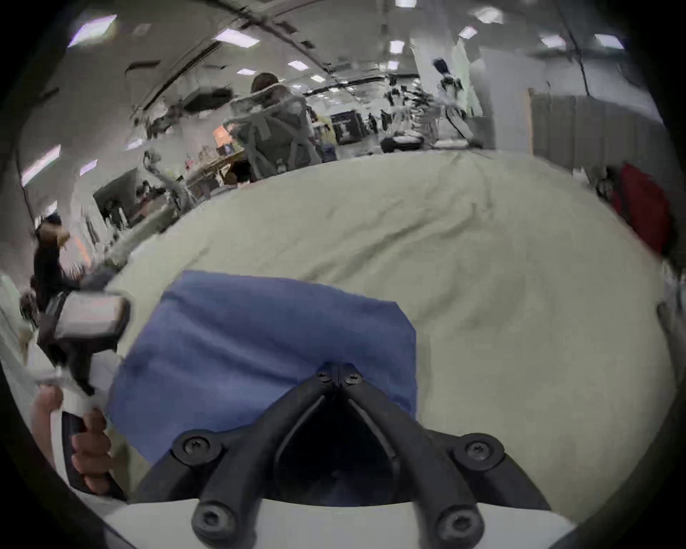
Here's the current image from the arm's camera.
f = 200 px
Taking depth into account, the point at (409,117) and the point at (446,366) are 387.3 centimetres apart.
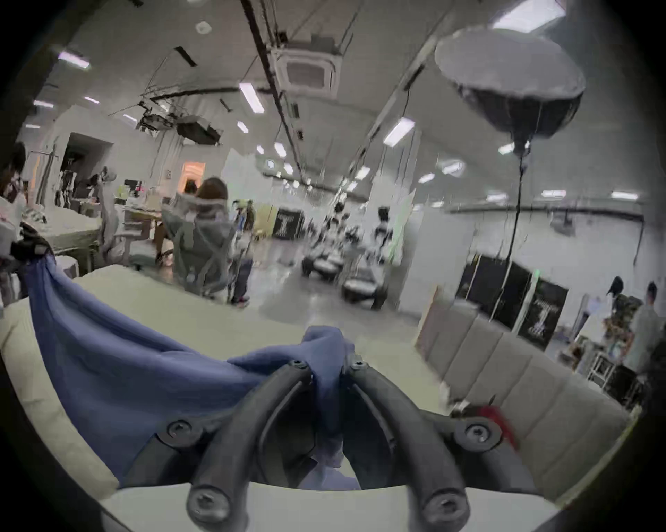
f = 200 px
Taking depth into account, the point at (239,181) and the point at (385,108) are 533.4 centimetres apart.
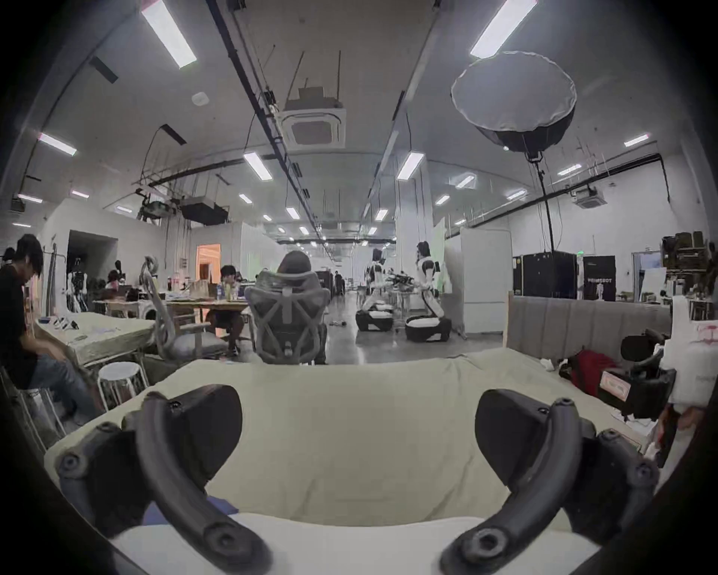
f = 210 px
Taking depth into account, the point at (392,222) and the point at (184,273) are 768.1 centimetres apart.
